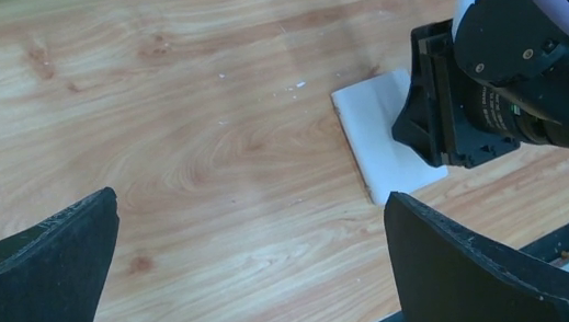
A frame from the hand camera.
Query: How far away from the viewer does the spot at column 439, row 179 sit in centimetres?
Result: about 43.7 cm
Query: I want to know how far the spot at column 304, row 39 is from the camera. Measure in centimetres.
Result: about 42.0 cm
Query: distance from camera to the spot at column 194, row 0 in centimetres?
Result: about 38.9 cm
